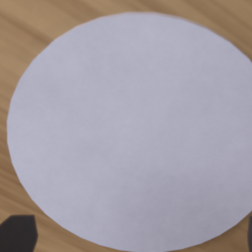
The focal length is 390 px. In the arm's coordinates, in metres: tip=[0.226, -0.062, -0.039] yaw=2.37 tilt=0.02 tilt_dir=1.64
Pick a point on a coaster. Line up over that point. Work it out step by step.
Coaster: pixel (144, 132)
Spot straight below the gripper: (151, 146)
Offset right in the picture ~ -0.002 m
Offset up in the picture ~ 0.005 m
Picture right, in the arm's axes = (cos(yaw), sin(yaw)) = (cos(2.37), sin(2.37)) = (-0.717, 0.697)
Picture up, in the arm's axes = (-sin(yaw), cos(yaw)) = (-0.697, -0.717)
Move = offset right * picture right + offset up * picture up = -0.002 * (-0.717, 0.697) + 0.005 * (-0.697, -0.717) = (-0.002, -0.005) m
New position = tip + move = (0.226, -0.062) + (-0.002, -0.005) = (0.224, -0.067) m
Length of the move = sqrt((-0.002)**2 + (-0.005)**2) = 0.005 m
Already lined up (within 0.02 m)? 0.005 < 0.02, so yes
